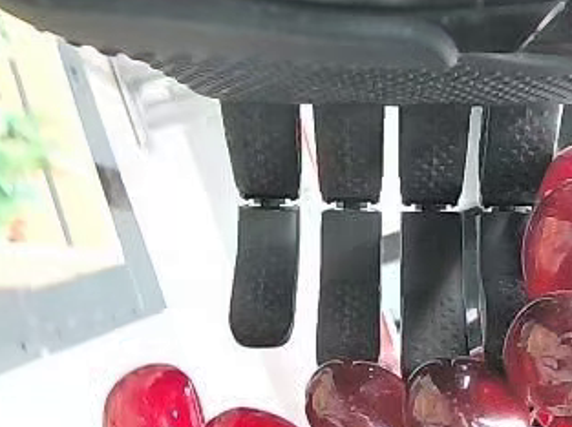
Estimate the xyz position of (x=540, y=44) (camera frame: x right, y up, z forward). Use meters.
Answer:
(0.032, 0.021, 0.067)

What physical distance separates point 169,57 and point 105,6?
1.2 centimetres

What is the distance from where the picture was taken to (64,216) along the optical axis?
0.792m

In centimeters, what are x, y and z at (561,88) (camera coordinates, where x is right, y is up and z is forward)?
(4.1, 1.9, 8.0)

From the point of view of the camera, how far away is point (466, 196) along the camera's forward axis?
0.443 feet

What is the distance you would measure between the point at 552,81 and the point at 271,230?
0.089 m

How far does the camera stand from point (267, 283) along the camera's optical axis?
0.150m

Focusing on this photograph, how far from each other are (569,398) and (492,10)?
0.059m

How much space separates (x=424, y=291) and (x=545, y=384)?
5.3 centimetres

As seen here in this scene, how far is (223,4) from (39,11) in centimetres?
1.8

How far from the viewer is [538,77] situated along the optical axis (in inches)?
3.03

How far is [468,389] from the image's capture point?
0.268 feet

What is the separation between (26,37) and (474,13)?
2.948 ft

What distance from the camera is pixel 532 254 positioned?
11.1cm

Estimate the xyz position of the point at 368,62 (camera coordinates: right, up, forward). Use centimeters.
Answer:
(0.9, 1.6, 6.2)

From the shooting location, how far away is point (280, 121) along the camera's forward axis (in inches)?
5.32

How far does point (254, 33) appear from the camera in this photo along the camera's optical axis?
0.192 feet

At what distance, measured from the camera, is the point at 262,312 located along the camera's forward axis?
0.488 feet
